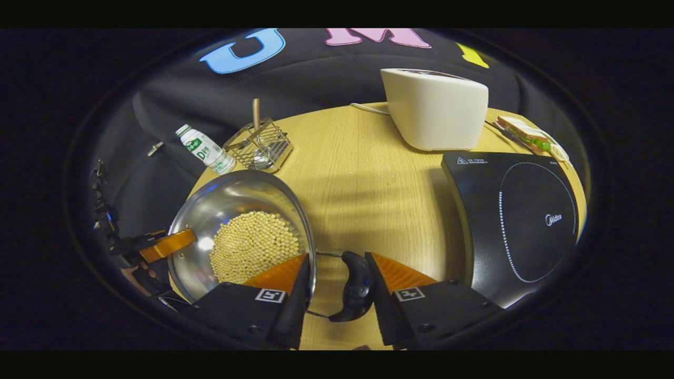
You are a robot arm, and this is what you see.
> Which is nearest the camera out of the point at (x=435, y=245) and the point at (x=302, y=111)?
the point at (x=435, y=245)
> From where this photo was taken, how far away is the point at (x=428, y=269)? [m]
0.140 metres
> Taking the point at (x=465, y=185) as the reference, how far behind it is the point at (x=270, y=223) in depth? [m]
0.077 metres
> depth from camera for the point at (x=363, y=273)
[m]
0.102 metres
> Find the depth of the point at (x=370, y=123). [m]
0.307 metres
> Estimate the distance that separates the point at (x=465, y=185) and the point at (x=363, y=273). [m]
0.149 metres
